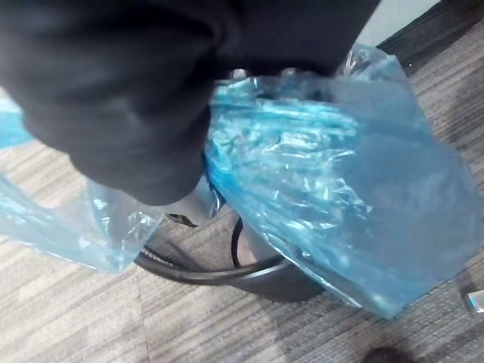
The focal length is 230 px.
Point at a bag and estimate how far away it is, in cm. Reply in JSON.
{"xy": [389, 236], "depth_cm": 7.7}
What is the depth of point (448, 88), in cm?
43.5
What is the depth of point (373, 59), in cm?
9.2
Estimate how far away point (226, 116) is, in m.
0.074
